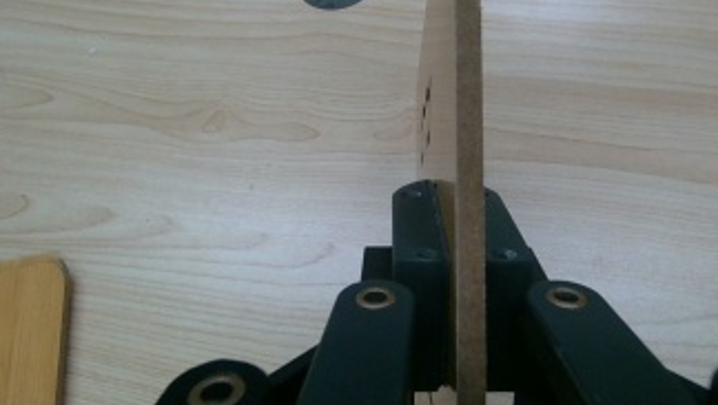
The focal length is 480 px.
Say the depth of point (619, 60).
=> 23.1 centimetres
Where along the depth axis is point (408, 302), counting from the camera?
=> 7.3 centimetres
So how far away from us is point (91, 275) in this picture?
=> 24.6 centimetres
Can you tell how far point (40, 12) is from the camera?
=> 32.0 centimetres
